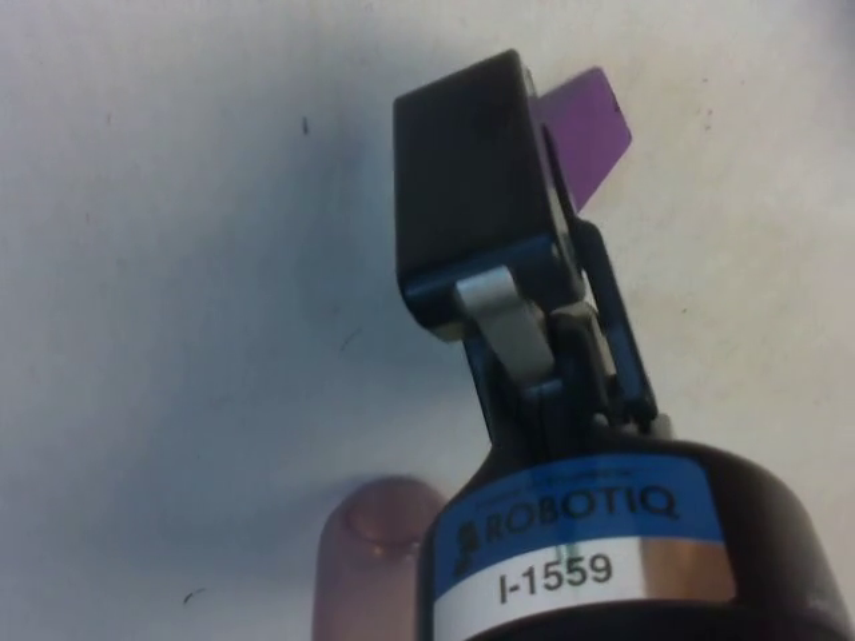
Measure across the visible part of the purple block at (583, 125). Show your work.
True size ≈ 3.3 cm
Edges: (565, 83), (606, 176)
Apparent size = √((606 − 565)² + (176 − 83)²) = 102 px
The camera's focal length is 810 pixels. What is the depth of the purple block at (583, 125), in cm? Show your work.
Distance = focal length × true size ÷ apparent size = 810 × 3.3 ÷ 102 = 26.2 cm
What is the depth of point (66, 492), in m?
0.35
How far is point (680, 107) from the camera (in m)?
0.26
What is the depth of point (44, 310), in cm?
29.0
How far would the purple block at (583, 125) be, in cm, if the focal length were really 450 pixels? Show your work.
Distance = focal length × true size ÷ apparent size = 450 × 3.3 ÷ 102 = 14.6 cm
